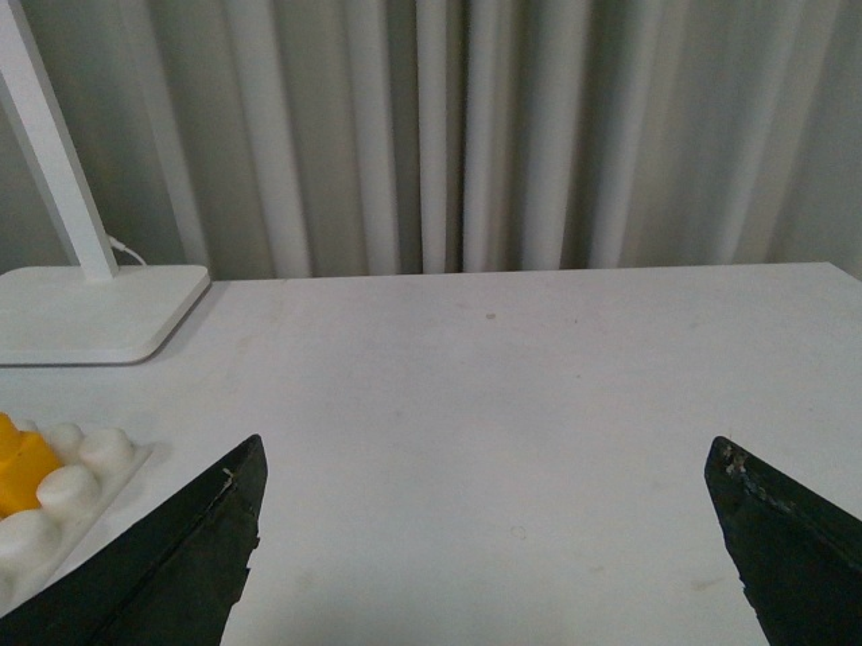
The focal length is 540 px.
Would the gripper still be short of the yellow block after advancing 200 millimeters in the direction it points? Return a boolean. False
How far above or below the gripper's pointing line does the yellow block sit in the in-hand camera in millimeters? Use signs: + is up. -142
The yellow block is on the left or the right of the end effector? left
